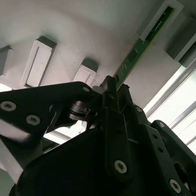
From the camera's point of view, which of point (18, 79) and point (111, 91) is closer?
point (111, 91)

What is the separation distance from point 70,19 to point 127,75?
0.07 m

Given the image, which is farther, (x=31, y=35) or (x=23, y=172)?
(x=31, y=35)

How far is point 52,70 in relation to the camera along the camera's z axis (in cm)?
17.6

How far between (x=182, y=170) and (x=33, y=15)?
17.0 cm

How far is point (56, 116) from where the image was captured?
0.321 ft

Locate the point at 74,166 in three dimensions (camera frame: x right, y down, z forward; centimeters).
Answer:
(-0.9, 2.7, 6.5)

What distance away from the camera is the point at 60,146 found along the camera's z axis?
71 mm

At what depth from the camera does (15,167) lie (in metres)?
0.07

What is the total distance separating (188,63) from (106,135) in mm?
107

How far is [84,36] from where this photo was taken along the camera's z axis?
15.5cm

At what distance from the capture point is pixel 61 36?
15.7cm

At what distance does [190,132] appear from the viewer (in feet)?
0.71

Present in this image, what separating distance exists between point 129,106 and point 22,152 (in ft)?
0.27

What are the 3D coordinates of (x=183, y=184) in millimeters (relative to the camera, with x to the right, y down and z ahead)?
(37, 37, 68)

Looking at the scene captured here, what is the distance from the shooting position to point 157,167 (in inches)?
2.76

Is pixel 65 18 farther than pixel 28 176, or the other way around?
pixel 65 18

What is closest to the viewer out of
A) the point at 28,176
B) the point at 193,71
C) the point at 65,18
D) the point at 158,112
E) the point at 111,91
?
the point at 28,176

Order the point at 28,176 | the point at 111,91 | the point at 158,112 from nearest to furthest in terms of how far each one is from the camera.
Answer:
the point at 28,176
the point at 111,91
the point at 158,112

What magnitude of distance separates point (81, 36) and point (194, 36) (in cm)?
9.8

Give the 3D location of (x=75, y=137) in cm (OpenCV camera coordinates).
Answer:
(-1.1, 1.9, 7.9)

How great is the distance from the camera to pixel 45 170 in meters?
0.06

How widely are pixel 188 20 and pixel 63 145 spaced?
0.485ft
